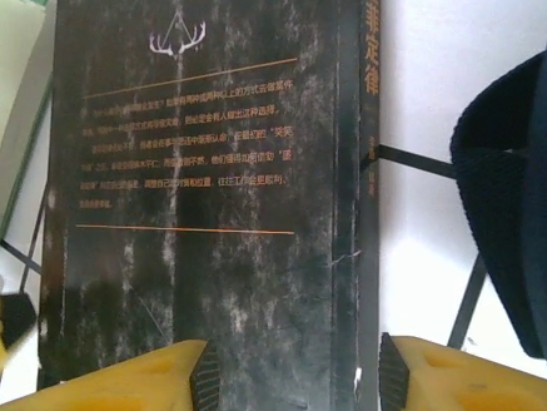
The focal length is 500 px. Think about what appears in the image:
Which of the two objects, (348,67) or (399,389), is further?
(348,67)

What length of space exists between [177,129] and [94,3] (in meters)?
0.08

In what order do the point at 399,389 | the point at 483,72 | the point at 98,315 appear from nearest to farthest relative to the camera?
the point at 399,389 < the point at 483,72 < the point at 98,315

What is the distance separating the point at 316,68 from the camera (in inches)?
5.73

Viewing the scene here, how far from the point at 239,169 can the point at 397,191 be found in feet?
0.16

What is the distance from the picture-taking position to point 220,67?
16.6 centimetres

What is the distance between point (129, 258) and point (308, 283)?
76mm

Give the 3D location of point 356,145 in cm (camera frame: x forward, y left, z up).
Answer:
(13.8, -2.3, 1.7)

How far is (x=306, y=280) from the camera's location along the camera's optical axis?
145 mm

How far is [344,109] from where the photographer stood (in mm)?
140

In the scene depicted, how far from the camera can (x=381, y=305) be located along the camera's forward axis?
14.7 centimetres

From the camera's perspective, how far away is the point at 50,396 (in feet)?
0.23

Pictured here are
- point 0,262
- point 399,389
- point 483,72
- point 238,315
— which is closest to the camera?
point 399,389

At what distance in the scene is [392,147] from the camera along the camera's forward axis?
0.15 m

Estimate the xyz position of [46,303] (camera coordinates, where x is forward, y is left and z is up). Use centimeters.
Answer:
(21.4, 9.6, -4.2)

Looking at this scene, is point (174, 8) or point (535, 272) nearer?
point (535, 272)

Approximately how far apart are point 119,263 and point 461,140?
0.13m

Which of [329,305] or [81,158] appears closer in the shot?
[329,305]

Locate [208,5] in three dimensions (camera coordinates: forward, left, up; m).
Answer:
(0.170, 0.023, 0.070)

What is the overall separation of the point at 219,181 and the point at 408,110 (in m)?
0.06

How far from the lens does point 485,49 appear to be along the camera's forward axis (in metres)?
0.13

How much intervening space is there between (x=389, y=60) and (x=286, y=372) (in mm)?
99

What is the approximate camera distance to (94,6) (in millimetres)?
205
